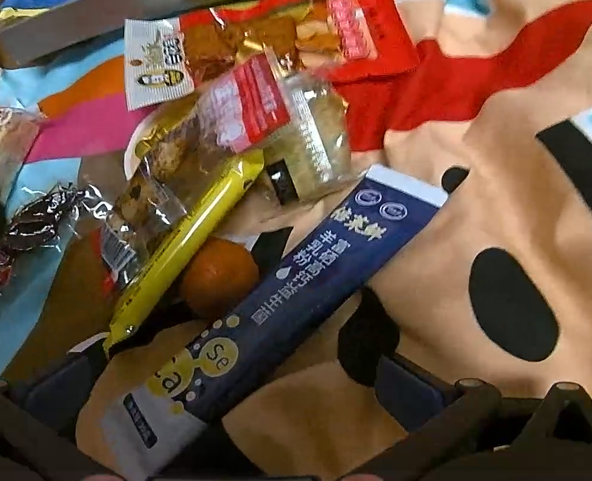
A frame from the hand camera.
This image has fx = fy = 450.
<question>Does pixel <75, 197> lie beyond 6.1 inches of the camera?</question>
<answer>Yes</answer>
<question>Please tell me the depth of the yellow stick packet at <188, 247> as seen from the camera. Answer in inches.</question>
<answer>Roughly 7.1 inches.</answer>
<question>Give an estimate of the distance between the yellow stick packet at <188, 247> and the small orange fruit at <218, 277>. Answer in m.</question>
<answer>roughly 0.019 metres</answer>
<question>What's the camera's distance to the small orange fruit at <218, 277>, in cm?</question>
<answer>Around 19.0 centimetres.</answer>
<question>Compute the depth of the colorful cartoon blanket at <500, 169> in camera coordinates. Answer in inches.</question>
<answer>7.1 inches.</answer>
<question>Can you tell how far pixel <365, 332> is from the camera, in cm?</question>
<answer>Around 17.0 centimetres.</answer>
